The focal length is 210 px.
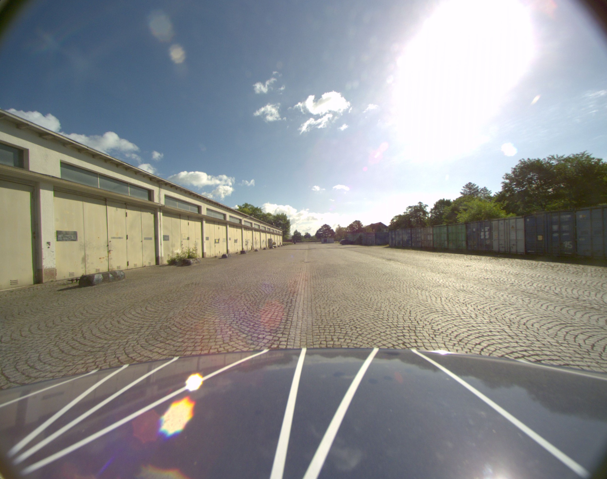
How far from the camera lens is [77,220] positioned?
9.09 metres

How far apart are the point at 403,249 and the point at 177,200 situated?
81.1ft

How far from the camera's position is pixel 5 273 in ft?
22.6

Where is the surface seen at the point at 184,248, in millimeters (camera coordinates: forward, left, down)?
(16873, 9493, 548)

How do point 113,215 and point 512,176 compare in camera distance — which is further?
point 512,176

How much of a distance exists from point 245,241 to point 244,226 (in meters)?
2.70

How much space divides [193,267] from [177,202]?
19.6ft

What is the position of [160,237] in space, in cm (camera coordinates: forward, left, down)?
(1391, 942, -28)

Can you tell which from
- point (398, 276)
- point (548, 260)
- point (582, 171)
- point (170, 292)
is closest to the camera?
point (170, 292)

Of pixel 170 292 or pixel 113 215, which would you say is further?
pixel 113 215

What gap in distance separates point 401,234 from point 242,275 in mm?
27415

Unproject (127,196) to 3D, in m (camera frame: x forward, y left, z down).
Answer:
(11.72, 9.72, -2.49)

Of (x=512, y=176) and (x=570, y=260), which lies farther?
(x=512, y=176)

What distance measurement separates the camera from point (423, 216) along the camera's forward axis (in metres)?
77.2

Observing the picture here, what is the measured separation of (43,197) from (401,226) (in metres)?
81.3

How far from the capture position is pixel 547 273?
857cm

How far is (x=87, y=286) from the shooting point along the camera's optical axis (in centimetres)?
715

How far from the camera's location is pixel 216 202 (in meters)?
21.9

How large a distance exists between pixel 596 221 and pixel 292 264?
16.1 meters

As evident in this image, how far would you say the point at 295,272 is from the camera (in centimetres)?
1122

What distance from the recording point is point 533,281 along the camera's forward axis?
758 cm

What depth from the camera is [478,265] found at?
38.8ft

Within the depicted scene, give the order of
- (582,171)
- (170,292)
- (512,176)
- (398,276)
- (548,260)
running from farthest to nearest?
(512,176), (582,171), (548,260), (398,276), (170,292)
